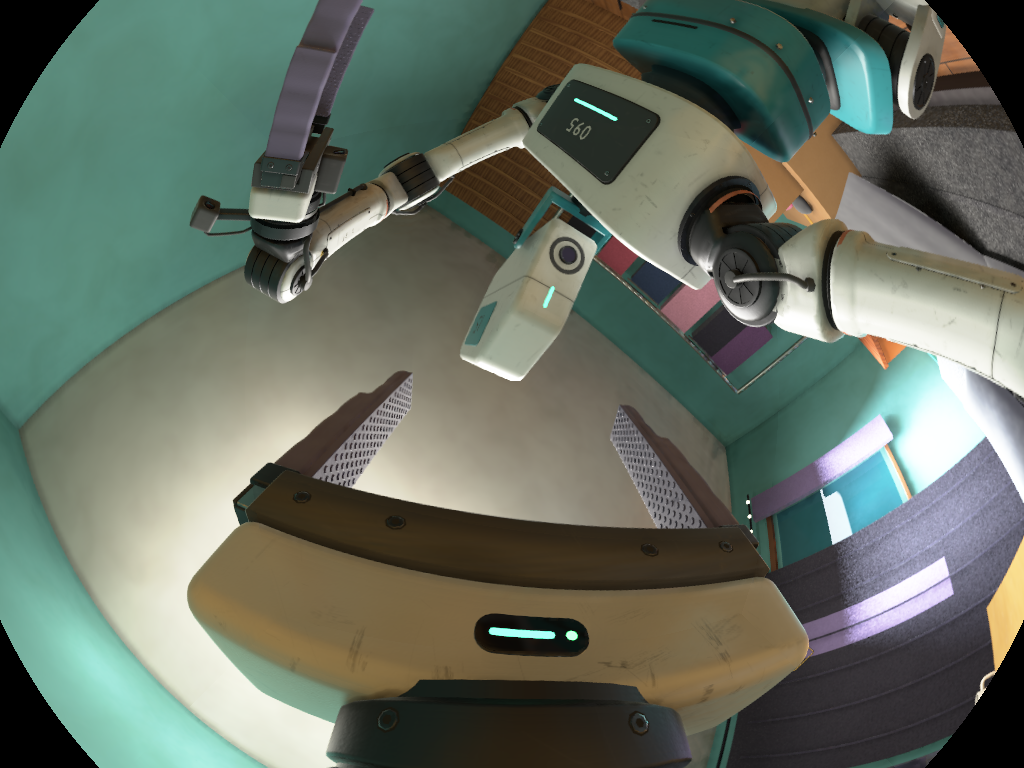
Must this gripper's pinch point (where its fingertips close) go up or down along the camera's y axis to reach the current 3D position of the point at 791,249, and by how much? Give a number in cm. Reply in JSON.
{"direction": "up", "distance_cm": 11.4}

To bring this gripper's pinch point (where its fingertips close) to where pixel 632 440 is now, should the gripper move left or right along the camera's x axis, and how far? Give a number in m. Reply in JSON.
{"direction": "right", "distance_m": 0.064}

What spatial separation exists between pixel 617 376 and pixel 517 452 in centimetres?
151.2

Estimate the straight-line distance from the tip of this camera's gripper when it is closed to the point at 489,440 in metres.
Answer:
1.674

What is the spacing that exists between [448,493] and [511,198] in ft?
8.306

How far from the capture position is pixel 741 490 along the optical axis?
2.818 metres

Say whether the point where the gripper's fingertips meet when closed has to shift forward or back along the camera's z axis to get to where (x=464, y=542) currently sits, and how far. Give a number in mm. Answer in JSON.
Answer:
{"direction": "back", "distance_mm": 142}

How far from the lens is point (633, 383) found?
121.61 inches

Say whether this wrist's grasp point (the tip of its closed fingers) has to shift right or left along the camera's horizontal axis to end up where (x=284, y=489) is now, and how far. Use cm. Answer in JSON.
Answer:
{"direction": "left", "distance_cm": 5.6}

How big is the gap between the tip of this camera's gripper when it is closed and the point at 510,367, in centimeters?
24.2

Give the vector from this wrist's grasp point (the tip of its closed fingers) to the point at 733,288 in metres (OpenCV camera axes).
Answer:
(0.192, -0.097, 0.037)

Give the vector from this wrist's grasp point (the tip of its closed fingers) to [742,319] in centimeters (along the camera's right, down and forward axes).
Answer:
(21.1, -7.3, 5.2)

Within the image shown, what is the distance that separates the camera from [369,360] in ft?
5.712

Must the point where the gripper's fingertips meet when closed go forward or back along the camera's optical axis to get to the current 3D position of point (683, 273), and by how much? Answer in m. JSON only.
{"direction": "forward", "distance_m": 0.127}

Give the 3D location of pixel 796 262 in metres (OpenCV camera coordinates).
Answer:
(0.209, -0.089, 0.176)

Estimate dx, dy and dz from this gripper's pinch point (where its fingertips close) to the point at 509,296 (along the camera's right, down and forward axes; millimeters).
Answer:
(-5, -124, 209)

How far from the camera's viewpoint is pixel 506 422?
78.45 inches

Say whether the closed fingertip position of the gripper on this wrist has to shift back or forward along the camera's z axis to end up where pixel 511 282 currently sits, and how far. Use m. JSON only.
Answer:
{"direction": "forward", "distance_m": 0.235}

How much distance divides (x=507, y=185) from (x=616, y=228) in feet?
9.610

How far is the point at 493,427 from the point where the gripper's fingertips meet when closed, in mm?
1731
